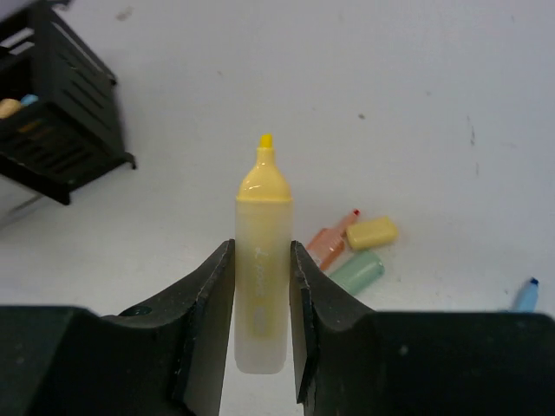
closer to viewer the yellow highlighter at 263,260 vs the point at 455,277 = The yellow highlighter at 263,260
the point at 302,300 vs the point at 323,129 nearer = The point at 302,300
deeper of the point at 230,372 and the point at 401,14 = The point at 401,14
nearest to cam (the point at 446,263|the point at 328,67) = The point at 446,263
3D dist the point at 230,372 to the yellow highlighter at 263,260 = 0.21 m
